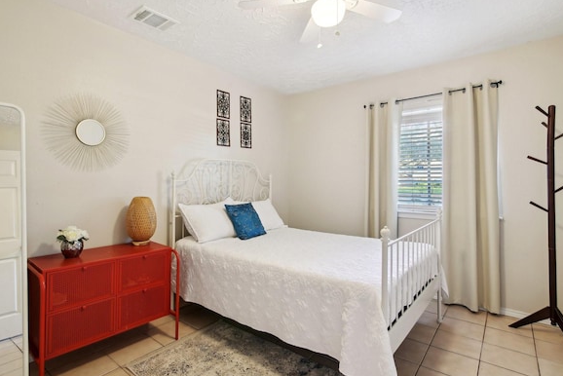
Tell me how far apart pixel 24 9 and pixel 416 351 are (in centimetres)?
369

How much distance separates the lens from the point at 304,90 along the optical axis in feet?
13.3

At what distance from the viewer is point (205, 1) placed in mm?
2052

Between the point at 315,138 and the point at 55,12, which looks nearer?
the point at 55,12

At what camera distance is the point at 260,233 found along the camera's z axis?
9.80 ft

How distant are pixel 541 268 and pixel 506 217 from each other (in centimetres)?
50

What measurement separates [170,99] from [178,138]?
379 mm

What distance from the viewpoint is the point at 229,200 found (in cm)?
323

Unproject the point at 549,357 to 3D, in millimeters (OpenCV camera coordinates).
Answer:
(1919, 1209, 2142)

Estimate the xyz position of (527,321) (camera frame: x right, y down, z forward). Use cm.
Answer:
(208, 113, 253)

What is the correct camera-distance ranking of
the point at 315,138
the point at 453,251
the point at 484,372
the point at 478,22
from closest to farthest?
the point at 484,372
the point at 478,22
the point at 453,251
the point at 315,138

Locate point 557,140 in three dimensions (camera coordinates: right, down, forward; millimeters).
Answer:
(2374, -407, 2566)

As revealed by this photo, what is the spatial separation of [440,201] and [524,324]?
1.29 meters

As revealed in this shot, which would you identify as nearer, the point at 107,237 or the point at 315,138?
the point at 107,237

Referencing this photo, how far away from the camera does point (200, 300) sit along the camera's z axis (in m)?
2.50

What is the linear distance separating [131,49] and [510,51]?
11.3ft

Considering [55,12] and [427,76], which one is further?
[427,76]

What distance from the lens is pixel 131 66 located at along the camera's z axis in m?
2.56

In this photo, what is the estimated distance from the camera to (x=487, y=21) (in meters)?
2.33

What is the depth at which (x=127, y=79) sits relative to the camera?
8.33 feet

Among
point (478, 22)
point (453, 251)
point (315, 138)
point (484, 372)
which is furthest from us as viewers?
point (315, 138)

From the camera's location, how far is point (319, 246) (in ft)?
8.42

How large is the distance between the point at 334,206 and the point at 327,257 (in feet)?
5.71
